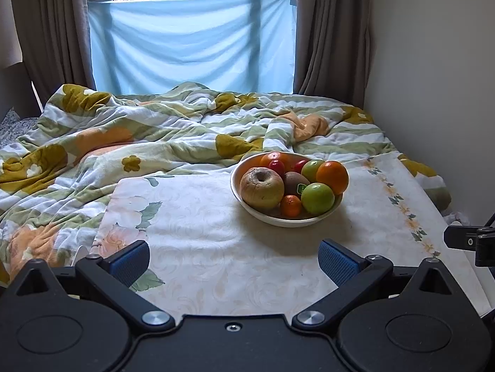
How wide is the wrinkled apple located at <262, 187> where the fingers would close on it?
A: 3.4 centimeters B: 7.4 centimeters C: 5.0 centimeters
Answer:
B: 7.4 centimeters
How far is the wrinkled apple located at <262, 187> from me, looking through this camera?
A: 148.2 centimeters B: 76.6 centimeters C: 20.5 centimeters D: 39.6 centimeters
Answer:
D: 39.6 centimeters
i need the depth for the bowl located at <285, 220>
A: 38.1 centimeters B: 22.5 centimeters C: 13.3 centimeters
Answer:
A: 38.1 centimeters
